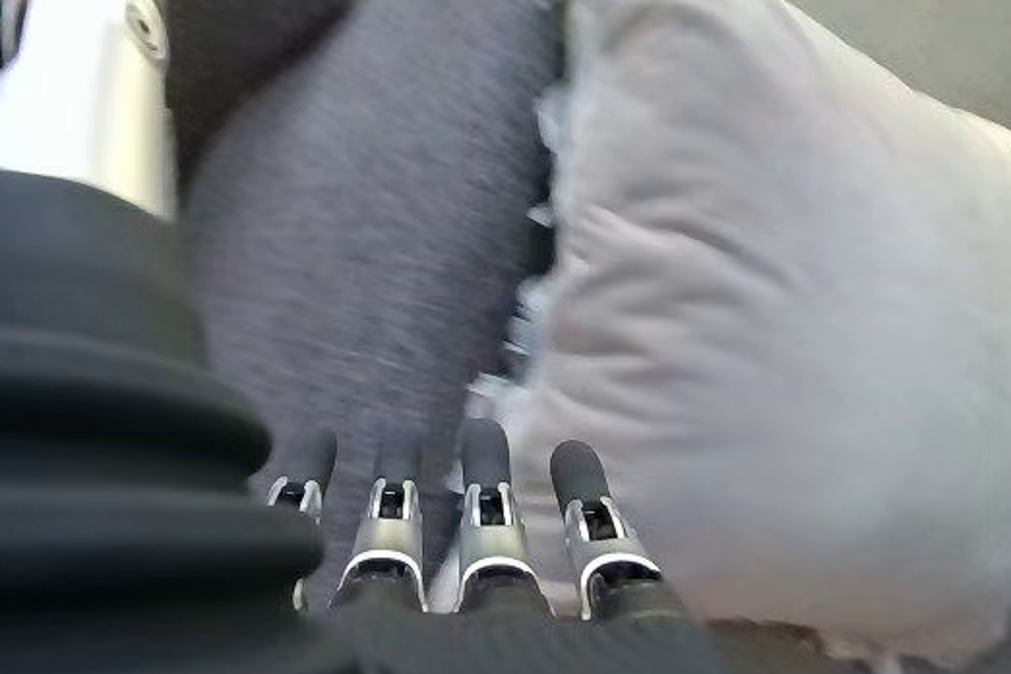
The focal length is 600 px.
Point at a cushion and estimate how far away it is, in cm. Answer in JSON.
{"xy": [798, 326], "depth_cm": 27.6}
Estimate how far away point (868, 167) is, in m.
0.290
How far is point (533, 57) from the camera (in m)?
0.359
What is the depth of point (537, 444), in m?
0.299
